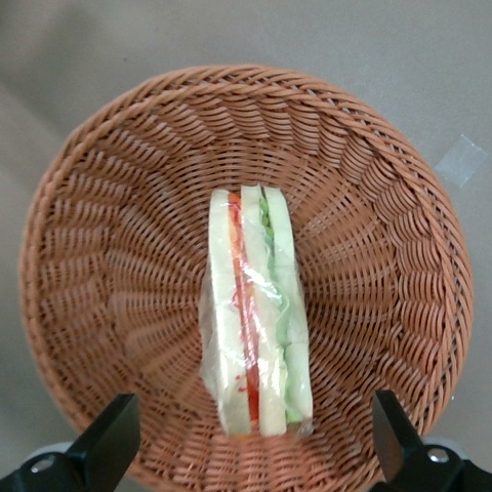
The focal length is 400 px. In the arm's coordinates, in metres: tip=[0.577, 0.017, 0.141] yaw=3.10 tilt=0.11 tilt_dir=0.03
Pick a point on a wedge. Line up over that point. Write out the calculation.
Wedge: pixel (256, 313)
Going straight down, the gripper lands at: (266, 342)
Error right in the picture ≈ -0.007 m
Error up in the picture ≈ 0.011 m
Picture right, in the arm's axes = (cos(yaw), sin(yaw)) = (cos(3.10), sin(3.10)) = (-0.999, 0.042)
Picture up, in the arm's axes = (-sin(yaw), cos(yaw)) = (-0.042, -0.999)
Move = error right · picture right + error up · picture up = -0.007 · (-0.999, 0.042) + 0.011 · (-0.042, -0.999) = (0.007, -0.011) m
New position = tip + move = (0.577, 0.017) + (0.007, -0.011) = (0.584, 0.006) m
Distance to move = √(0.007² + (-0.011)²) = 0.013 m
Lined up before moving (within 0.02 m)? 0.013 < 0.02, so yes
